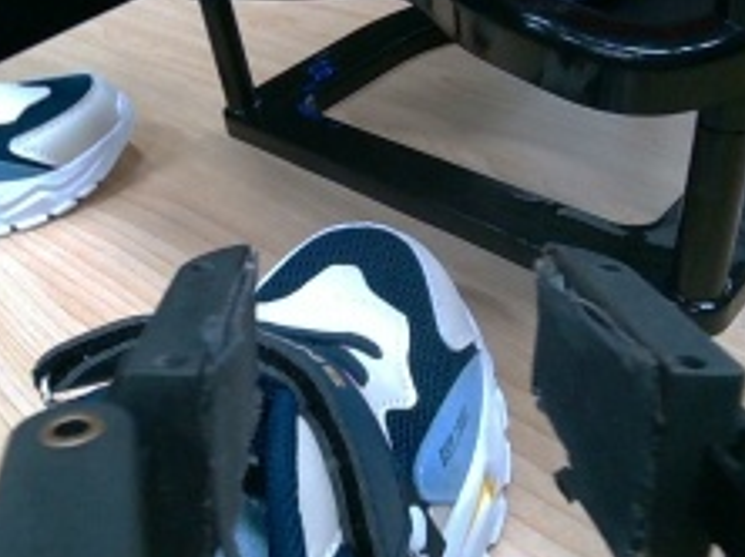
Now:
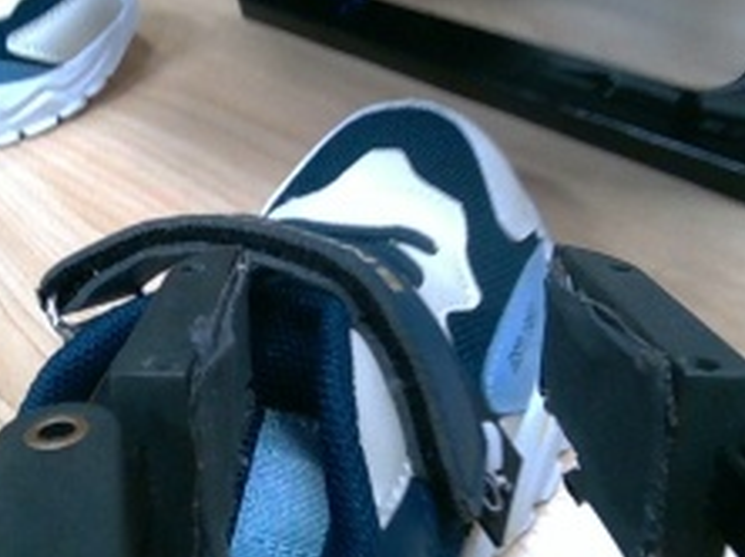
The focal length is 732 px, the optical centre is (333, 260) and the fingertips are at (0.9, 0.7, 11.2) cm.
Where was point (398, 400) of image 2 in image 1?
[333, 477]
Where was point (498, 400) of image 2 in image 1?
[427, 489]
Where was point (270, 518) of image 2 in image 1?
out of view
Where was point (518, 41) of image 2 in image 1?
[474, 172]
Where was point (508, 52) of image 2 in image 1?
[464, 181]
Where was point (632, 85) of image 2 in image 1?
[570, 217]
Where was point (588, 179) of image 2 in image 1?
[526, 299]
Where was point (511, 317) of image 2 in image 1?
[444, 417]
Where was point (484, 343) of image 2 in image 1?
[418, 439]
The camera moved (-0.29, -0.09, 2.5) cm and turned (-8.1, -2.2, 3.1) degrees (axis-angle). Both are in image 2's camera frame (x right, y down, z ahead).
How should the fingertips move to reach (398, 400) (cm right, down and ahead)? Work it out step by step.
Match in image 1: (333, 477)
Lens distortion: small
Without the rotation = (333, 477) rotated by (8.1, 2.2, -3.1) degrees = (369, 367)
Disparity in y = 367 - 400 = -33 px
Pixels from centre = 367 - 260 = 107 px
Depth = (focal length * move down - pixels from centre * move ahead) / disparity = (732 * (-0.09) - 107 * 2.5) / (-33) = (-65.88 - 267.5) / (-33) = -333.38 / (-33) = 10.1 cm
Right of the camera = (x - centre x) * depth / focal length = (398 - 333) * 10.1 / 732 = 0.9 cm
Down from the camera = (y - centre y) * depth / focal length = (400 - 260) * 10.1 / 732 = 1.9 cm
From the fingertips = (right, down, depth) - fingertips = (0.9, 1.9, 10.1) - (0.9, 0.7, 11.2) = (0.0, 1.2, -1.1) cm
Is that point where the fingertips would close? yes
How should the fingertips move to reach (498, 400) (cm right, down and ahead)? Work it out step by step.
Match in image 1: (427, 489)
Lens distortion: small
Without the rotation = (427, 489) rotated by (8.1, 2.2, -3.1) degrees = (461, 375)
Disparity in x = 461 - 498 = -37 px
Pixels from centre = 461 - 333 = 128 px
Depth = (focal length * move right - pixels from centre * move ahead) / disparity = (732 * (-0.29) - 128 * 2.5) / (-37) = (-212.28 - 320) / (-37) = -532.28 / (-37) = 14.4 cm
Right of the camera = (x - centre x) * depth / focal length = (498 - 333) * 14.4 / 732 = 3.2 cm
Down from the camera = (y - centre y) * depth / focal length = (400 - 260) * 14.4 / 732 = 2.8 cm
From the fingertips = (right, down, depth) - fingertips = (3.2, 2.8, 14.4) - (0.9, 0.7, 11.2) = (2.3, 2.1, 3.2) cm
Is that point where the fingertips would close? no
